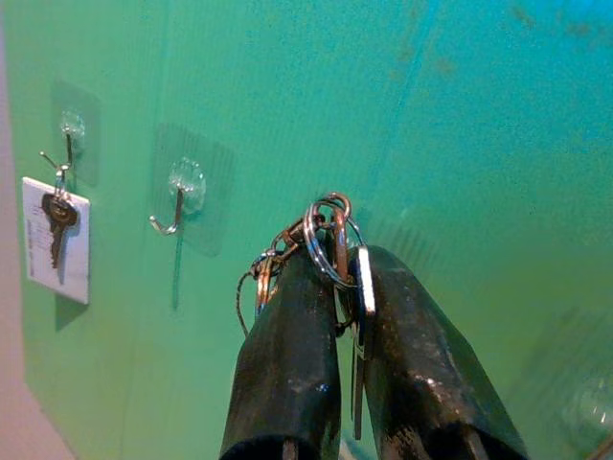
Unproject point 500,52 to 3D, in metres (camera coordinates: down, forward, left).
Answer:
(-0.047, 0.105, -0.052)

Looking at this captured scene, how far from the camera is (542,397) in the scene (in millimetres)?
120

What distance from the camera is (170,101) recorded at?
0.604ft

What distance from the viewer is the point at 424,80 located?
0.117 m

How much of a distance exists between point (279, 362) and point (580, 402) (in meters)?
0.104

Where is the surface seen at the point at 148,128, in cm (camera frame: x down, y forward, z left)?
(-4.9, 19.7, 8.0)

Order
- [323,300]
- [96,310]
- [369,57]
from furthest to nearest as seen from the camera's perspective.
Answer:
[96,310] → [369,57] → [323,300]

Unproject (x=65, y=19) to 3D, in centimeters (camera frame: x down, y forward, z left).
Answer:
(-11.5, 21.7, 13.5)

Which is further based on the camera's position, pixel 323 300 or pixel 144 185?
pixel 144 185

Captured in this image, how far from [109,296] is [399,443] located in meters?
0.243

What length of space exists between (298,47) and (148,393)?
0.229 metres

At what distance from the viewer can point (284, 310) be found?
7.2 centimetres

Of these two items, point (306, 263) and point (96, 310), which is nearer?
point (306, 263)

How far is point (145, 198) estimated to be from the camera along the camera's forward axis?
211mm

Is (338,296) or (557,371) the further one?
(557,371)

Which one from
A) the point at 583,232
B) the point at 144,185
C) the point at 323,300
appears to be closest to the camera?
the point at 323,300

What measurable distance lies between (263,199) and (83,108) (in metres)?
0.140

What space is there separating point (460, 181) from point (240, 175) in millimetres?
91

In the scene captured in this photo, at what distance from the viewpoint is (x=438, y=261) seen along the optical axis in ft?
0.419

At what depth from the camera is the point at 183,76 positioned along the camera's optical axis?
17.5 centimetres

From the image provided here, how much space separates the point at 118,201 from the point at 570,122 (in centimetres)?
21.9

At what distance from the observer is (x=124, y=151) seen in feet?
0.697

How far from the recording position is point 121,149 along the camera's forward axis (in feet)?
0.704
